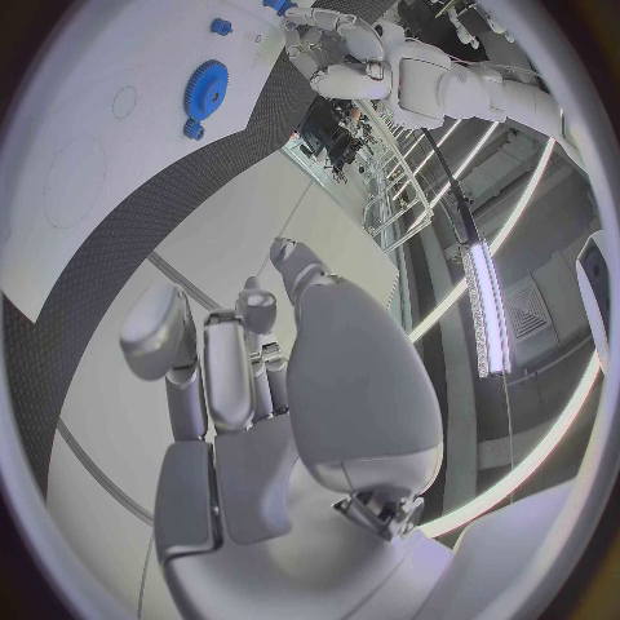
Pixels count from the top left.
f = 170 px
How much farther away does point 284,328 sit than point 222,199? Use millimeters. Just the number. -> 252
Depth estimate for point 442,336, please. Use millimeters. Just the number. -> 1861
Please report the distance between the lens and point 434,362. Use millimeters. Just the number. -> 1865
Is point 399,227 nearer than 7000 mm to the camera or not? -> yes
